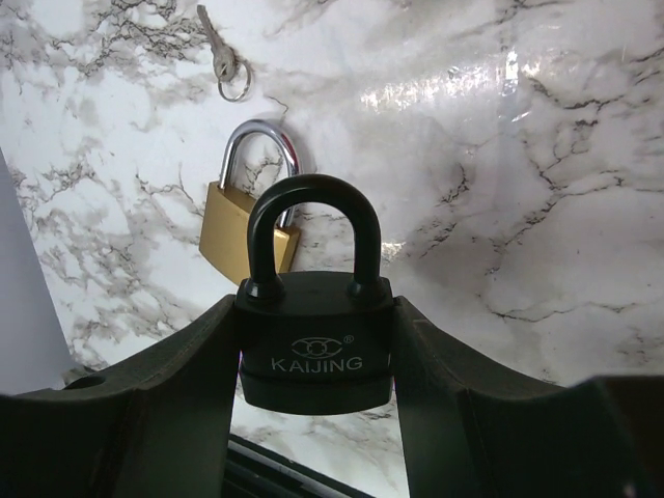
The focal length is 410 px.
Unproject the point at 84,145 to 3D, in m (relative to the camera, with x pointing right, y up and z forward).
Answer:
(-0.211, 0.091, 0.339)

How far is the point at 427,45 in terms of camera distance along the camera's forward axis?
0.547ft

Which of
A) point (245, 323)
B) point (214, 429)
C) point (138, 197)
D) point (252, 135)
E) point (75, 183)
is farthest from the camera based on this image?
point (75, 183)

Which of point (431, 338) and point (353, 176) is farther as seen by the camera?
point (353, 176)

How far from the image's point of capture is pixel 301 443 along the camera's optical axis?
0.296 metres

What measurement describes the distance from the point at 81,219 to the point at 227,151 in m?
0.233

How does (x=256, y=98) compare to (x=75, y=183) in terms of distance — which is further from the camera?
(x=75, y=183)

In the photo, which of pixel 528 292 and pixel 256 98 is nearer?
pixel 528 292

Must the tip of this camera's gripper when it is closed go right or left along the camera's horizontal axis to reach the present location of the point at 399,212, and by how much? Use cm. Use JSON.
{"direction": "right", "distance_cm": 3.8}

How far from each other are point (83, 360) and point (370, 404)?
483 millimetres

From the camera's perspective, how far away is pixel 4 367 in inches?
19.02

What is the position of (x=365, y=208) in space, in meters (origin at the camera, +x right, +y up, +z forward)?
(0.009, 0.014, 0.123)

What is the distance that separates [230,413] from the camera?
0.407ft

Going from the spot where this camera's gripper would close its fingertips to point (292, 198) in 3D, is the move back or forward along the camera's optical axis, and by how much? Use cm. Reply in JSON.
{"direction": "back", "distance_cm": 2.9}

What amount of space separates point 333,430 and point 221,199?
0.168m

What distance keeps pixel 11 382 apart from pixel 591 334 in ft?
2.005

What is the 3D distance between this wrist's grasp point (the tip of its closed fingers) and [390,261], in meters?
0.070

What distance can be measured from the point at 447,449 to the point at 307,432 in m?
0.238

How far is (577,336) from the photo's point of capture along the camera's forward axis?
6.64 inches

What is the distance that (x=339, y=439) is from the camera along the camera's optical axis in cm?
27.1

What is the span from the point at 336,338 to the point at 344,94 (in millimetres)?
122

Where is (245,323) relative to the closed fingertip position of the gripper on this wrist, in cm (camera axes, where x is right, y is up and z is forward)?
(-2.2, -0.3, -2.0)

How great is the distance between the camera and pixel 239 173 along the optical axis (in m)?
0.249

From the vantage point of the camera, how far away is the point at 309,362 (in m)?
0.130

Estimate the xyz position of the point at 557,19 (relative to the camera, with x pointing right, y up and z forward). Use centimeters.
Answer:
(7.8, 8.2, 14.1)

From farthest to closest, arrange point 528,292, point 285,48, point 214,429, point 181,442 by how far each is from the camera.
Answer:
point 285,48
point 528,292
point 214,429
point 181,442

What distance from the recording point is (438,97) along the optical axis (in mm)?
170
